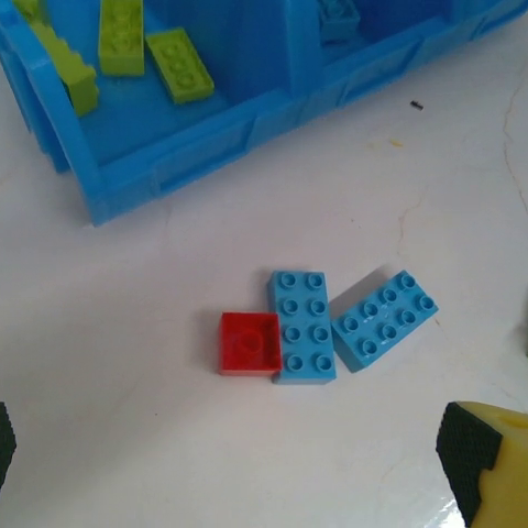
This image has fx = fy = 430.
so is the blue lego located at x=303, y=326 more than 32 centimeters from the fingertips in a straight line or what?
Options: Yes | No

No

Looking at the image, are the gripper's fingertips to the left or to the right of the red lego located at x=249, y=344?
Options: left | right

left

